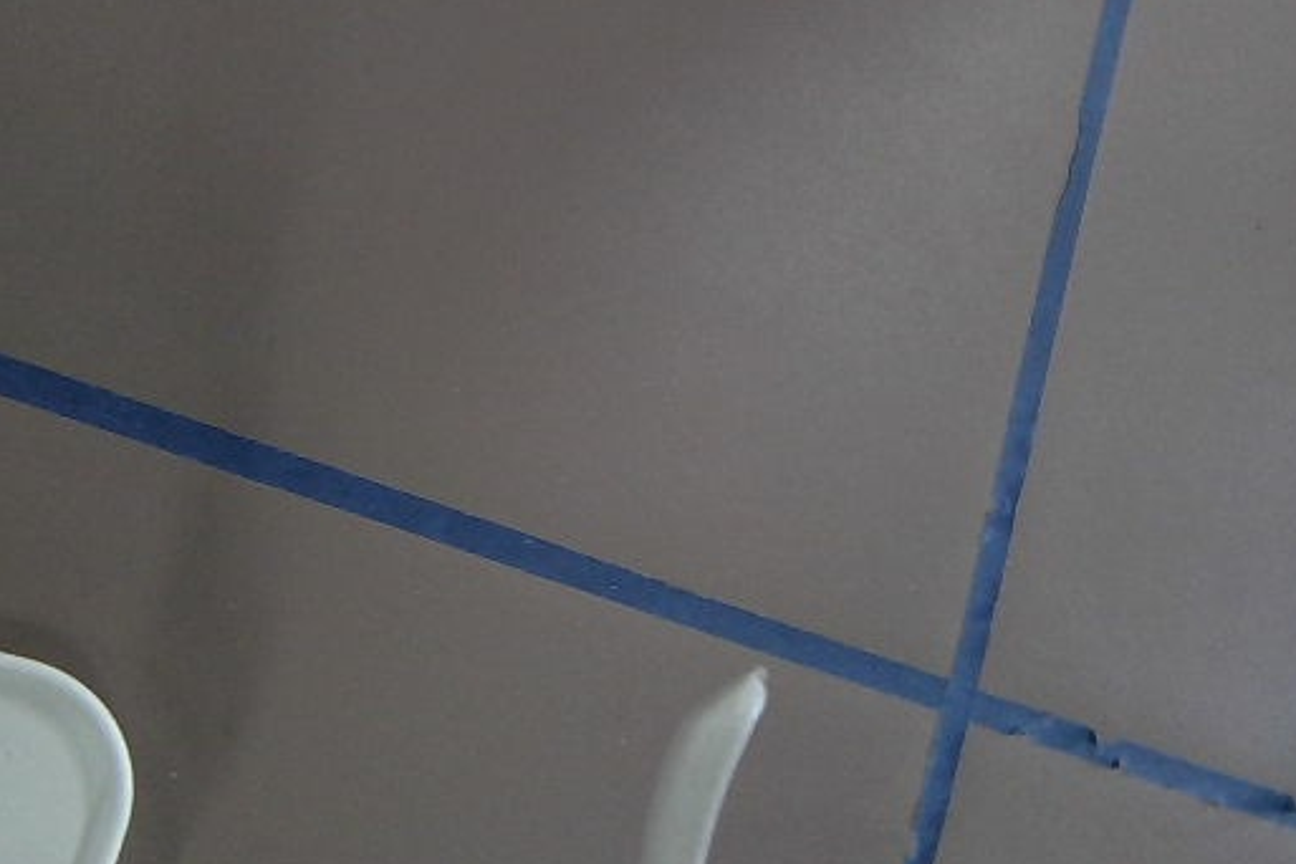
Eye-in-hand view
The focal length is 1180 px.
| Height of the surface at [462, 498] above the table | 0.0 inches |
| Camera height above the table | 12.4 inches |
